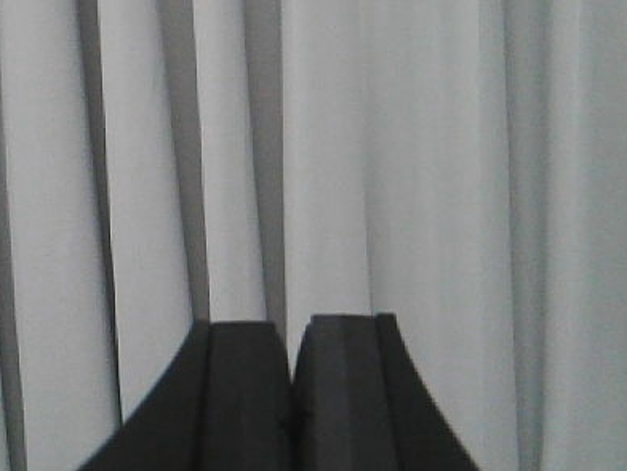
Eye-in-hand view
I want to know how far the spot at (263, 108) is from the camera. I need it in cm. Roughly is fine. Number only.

72

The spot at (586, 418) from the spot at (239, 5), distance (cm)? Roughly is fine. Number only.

50

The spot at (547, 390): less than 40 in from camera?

Yes

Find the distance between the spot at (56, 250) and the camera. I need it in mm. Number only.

712

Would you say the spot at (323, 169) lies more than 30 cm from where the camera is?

Yes

